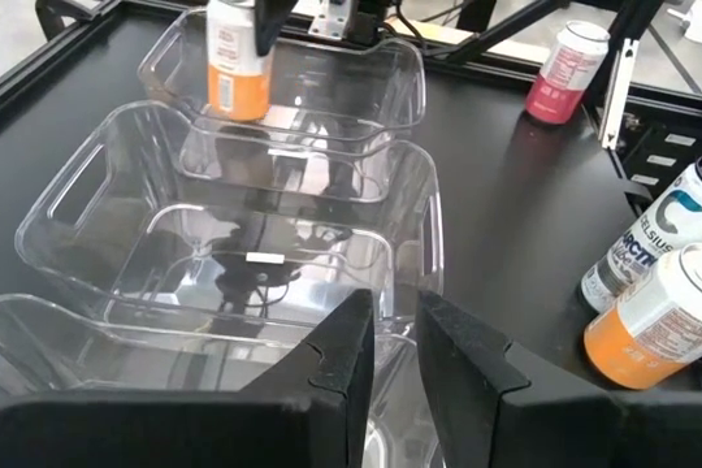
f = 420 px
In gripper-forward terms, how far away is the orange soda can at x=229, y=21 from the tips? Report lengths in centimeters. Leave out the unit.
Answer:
32.8
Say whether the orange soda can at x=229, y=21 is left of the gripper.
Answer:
yep
